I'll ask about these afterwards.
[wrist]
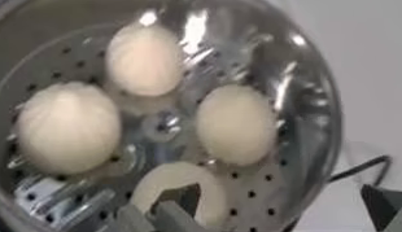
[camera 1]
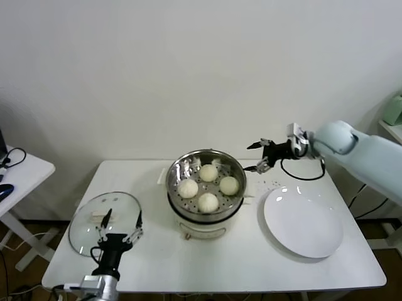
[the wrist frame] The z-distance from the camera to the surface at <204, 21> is 18.6 inches.
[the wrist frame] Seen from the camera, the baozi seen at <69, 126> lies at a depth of 13.4 inches.
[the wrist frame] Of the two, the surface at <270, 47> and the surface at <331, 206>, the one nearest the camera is the surface at <270, 47>.
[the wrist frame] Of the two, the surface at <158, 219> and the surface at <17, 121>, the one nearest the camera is the surface at <158, 219>.
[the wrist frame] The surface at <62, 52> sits 17.1 inches from the camera.
